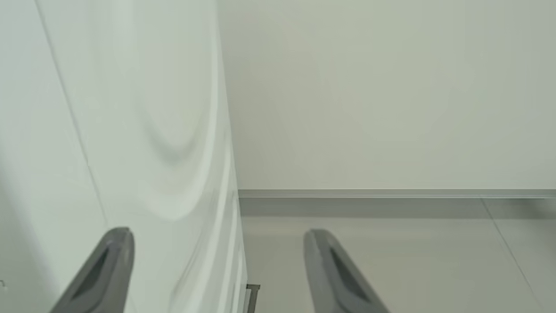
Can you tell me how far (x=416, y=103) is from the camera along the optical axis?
2.517ft

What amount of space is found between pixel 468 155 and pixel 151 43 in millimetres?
658

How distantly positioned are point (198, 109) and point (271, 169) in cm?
41.2

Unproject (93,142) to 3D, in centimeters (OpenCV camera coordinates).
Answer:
(-8.5, -0.8, 19.5)

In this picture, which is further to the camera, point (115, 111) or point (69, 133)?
point (115, 111)

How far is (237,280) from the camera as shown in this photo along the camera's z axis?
636mm

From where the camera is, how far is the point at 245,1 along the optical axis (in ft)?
2.273

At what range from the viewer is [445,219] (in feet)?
2.995

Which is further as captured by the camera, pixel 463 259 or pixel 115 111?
pixel 463 259

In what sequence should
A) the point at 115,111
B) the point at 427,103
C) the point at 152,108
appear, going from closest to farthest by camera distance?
the point at 115,111, the point at 152,108, the point at 427,103

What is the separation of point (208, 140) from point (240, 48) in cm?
29.9

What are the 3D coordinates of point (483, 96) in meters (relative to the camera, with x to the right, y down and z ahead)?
(0.312, -0.087, 0.760)

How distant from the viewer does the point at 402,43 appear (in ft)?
2.367

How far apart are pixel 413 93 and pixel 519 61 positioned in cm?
14.7

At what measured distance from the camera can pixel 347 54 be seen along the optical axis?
2.399ft

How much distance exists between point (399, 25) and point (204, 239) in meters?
0.460

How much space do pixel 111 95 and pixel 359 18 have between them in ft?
1.793

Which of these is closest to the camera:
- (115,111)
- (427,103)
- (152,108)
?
(115,111)

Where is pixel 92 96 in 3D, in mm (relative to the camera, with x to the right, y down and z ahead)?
(-86, -28, 199)

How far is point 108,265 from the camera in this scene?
89 millimetres

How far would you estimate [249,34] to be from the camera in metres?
0.716

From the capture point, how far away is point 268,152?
2.674 feet

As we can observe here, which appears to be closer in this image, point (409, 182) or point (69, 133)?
point (69, 133)
